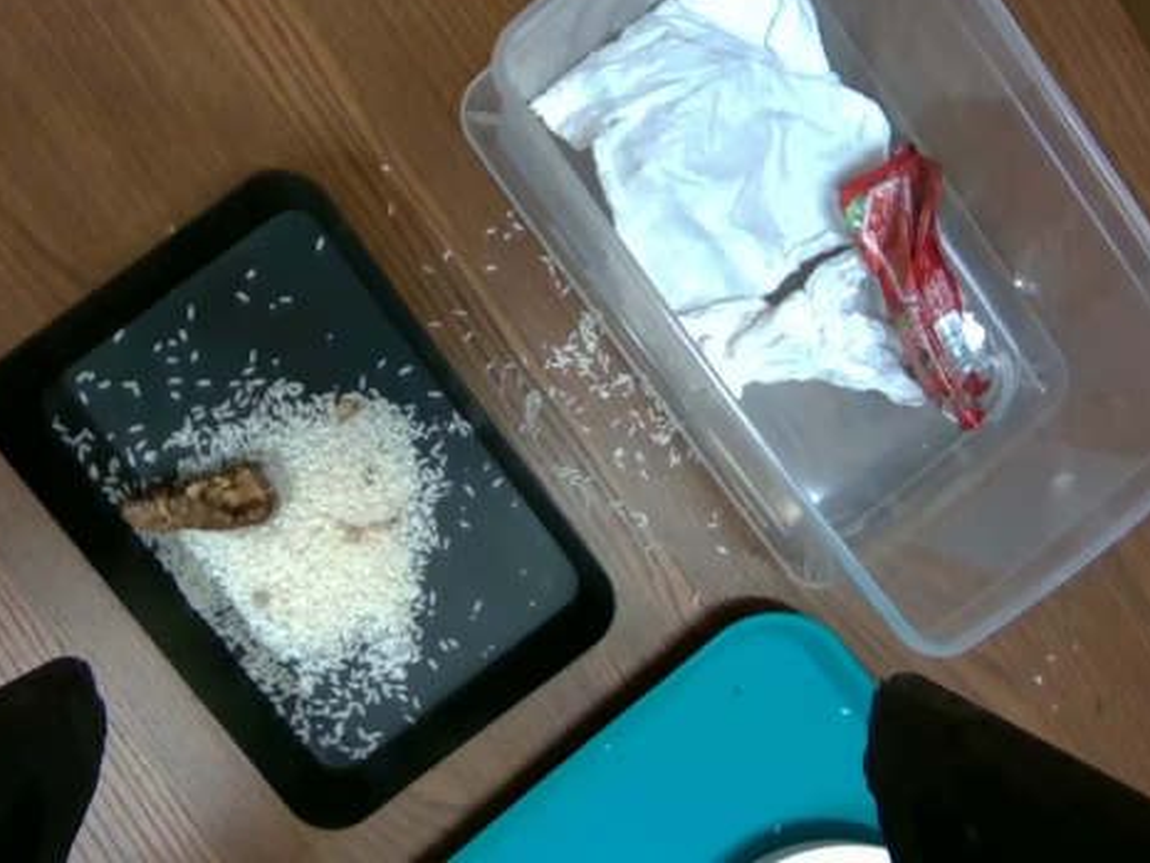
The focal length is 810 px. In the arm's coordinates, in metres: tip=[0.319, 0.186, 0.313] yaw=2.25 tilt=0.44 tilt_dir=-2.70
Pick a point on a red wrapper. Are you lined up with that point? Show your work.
Red wrapper: pixel (891, 196)
Going straight down, the gripper lands at: (422, 469)
Offset right in the image ≈ 0.220 m
Offset up in the image ≈ 0.135 m
Image right, in the arm's axes = (cos(yaw), sin(yaw)) = (cos(2.25), sin(2.25)) = (-0.628, 0.778)
Image up, in the arm's axes = (-sin(yaw), cos(yaw)) = (-0.778, -0.628)
Move = offset right × image right + offset up × image up = 0.220 × (-0.628, 0.778) + 0.135 × (-0.778, -0.628) = (-0.243, 0.086) m
Target = tip + move = (0.319, 0.186) + (-0.243, 0.086) = (0.076, 0.272) m
Length of the move = √((-0.243)² + 0.086²) = 0.258 m
Lined up (within 0.02 m)? 0.258 ≥ 0.02, so no
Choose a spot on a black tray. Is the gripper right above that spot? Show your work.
Black tray: pixel (518, 582)
Going straight down, the gripper lands at: (422, 469)
Offset right in the image ≈ 0.050 m
Offset up in the image ≈ -0.058 m
Image right, in the arm's axes = (cos(yaw), sin(yaw)) = (cos(2.25), sin(2.25)) = (-0.628, 0.778)
Image up, in the arm's axes = (-sin(yaw), cos(yaw)) = (-0.778, -0.628)
Move = offset right × image right + offset up × image up = 0.050 × (-0.628, 0.778) + (-0.058) × (-0.778, -0.628) = (0.014, 0.075) m
Target = tip + move = (0.319, 0.186) + (0.014, 0.075) = (0.333, 0.261) m
Length of the move = √(0.014² + 0.075²) = 0.076 m
Lined up (within 0.02 m)? 0.076 ≥ 0.02, so no
